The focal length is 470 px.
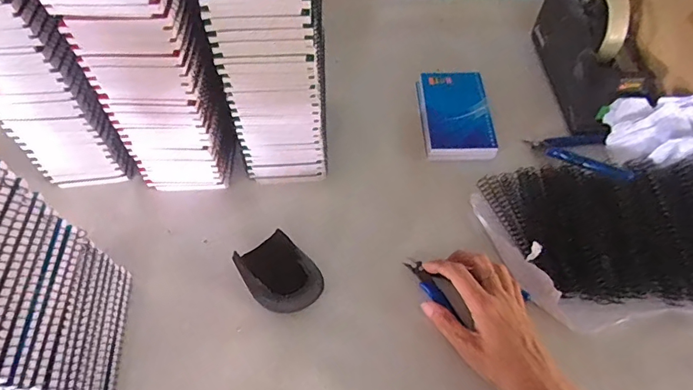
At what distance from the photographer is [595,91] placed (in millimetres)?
554

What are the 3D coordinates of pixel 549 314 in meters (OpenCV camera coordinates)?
(0.201, 0.118, 0.463)

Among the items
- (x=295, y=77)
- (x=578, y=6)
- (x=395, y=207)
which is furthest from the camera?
(x=578, y=6)

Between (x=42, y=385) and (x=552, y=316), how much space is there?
17.39 inches

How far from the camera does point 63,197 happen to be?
54.1cm

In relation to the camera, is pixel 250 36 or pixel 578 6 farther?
pixel 578 6

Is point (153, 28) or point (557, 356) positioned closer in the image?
point (153, 28)

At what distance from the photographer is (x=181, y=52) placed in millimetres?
390

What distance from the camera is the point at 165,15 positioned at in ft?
1.177

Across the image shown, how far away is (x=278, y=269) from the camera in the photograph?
467 mm

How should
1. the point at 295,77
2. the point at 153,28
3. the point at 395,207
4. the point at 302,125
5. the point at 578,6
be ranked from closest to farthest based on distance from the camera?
the point at 153,28, the point at 295,77, the point at 302,125, the point at 395,207, the point at 578,6

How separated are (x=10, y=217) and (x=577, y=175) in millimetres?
546

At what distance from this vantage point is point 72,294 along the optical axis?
1.266 ft

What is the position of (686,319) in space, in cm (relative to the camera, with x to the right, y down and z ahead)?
(33.0, 12.1, 45.5)

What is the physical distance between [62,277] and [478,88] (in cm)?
49.9

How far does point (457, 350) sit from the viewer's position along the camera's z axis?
0.432 meters

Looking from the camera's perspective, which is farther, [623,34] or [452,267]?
[623,34]

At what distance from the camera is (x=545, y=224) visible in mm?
516

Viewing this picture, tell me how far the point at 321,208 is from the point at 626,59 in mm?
398

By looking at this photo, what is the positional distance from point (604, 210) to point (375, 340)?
29.2 centimetres

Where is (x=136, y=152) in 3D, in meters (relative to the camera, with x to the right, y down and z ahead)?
(-0.224, -0.045, 0.499)

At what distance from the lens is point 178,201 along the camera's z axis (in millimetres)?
552

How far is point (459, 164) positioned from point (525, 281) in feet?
0.504
